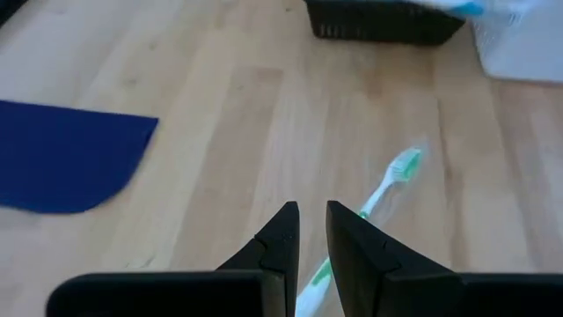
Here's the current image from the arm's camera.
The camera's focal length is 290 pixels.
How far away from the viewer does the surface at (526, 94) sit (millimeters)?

Roughly 246 mm from the viewpoint.

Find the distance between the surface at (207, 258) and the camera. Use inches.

Maybe 7.7 in.

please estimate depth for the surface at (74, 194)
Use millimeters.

219 mm from the camera.

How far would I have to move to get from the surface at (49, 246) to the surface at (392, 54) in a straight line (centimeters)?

The distance is about 33.1 cm.

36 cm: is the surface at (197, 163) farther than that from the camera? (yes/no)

No

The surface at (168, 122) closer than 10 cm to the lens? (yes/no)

No

